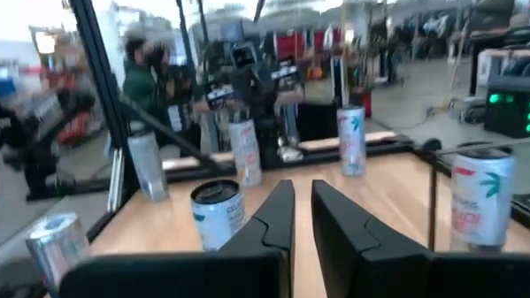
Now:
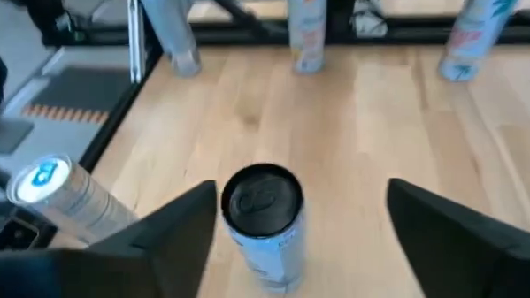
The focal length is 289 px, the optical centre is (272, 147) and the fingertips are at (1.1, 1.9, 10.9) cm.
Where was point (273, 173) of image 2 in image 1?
[222, 182]
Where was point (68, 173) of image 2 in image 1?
[74, 220]
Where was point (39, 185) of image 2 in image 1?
[49, 228]
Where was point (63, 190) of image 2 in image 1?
[66, 230]
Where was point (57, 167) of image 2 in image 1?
[64, 220]
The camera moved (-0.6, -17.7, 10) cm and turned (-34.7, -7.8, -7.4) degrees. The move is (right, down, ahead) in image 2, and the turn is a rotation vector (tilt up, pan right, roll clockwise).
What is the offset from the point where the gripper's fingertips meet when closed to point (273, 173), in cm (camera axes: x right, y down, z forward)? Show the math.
Same point in image 1: (222, 182)
Lens distortion: small
Corrected for the turn = (222, 182) rotated by (34.7, 7.8, 7.4) degrees = (267, -9)
Disparity in y = -9 - 173 = -182 px
Pixels from centre = -9 - 147 = -156 px
Depth = (focal length × move down - pixels from centre × move ahead) / disparity = (289 × (-17.7) - (-156) × 10) / (-182) = (-5115.3 - (-1560)) / (-182) = -3555.3 / (-182) = 19.5 cm
Right of the camera = (x - centre x) × depth / focal length = (273 - 272) × 19.5 / 289 = 0.1 cm
Down from the camera = (y - centre y) × depth / focal length = (173 - 147) × 19.5 / 289 = 1.8 cm
Offset = (right, down, depth) - fingertips = (0.1, 1.8, 19.5) - (1.1, 1.9, 10.9) = (-1.0, -0.1, 8.6) cm
If I closed now, would that point be between the fingertips? no
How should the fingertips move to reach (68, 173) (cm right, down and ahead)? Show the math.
Same point in image 1: (74, 220)
Lens distortion: small
Corrected for the turn = (74, 220) rotated by (34.7, 7.8, 7.4) degrees = (122, 16)
Disparity in y = 16 - 173 = -157 px
Pixels from centre = 16 - 147 = -131 px
Depth = (focal length × move down - pixels from centre × move ahead) / disparity = (289 × (-17.7) - (-131) × 10) / (-157) = (-5115.3 - (-1310)) / (-157) = -3805.3 / (-157) = 24.2 cm
Right of the camera = (x - centre x) × depth / focal length = (68 - 272) × 24.2 / 289 = -17.1 cm
Down from the camera = (y - centre y) × depth / focal length = (173 - 147) × 24.2 / 289 = 2.2 cm
Offset = (right, down, depth) - fingertips = (-17.1, 2.2, 24.2) - (1.1, 1.9, 10.9) = (-18.2, 0.3, 13.3) cm
If I closed now, would that point be between the fingertips? no
